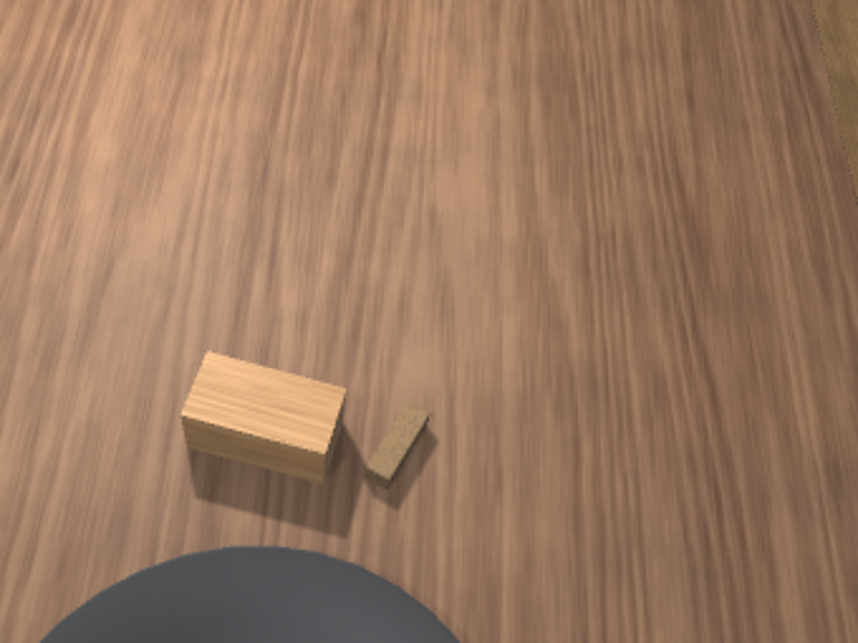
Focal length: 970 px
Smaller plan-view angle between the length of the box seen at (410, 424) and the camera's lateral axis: 62°
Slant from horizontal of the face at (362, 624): 24°
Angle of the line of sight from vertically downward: 34°
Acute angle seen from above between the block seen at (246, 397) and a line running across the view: 13°
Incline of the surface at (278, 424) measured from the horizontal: 1°
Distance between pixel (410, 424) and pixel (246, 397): 4 inches
